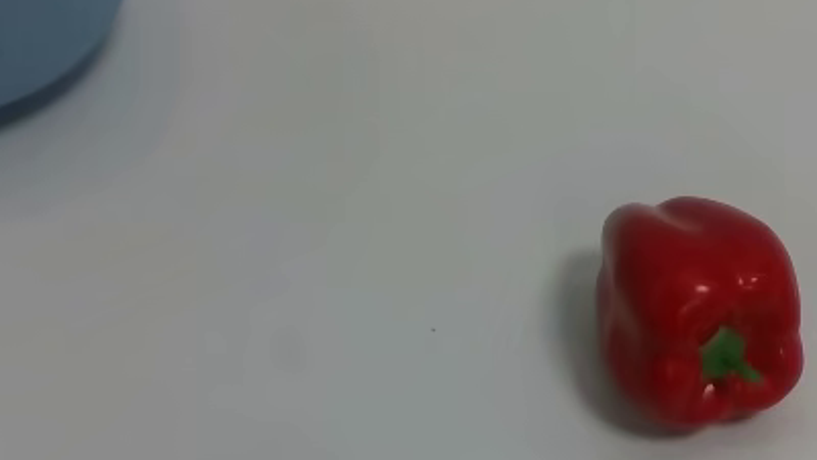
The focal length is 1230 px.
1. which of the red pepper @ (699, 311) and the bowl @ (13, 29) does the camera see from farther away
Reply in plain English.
Between the red pepper @ (699, 311) and the bowl @ (13, 29), the one lying at greater depth is the bowl.
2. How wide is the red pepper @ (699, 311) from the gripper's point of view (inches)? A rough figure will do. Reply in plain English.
The true width of the red pepper @ (699, 311) is 3 in.
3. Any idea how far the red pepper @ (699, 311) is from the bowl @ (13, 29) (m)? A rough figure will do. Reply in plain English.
The vector from the red pepper @ (699, 311) to the bowl @ (13, 29) has a length of 0.29 m.
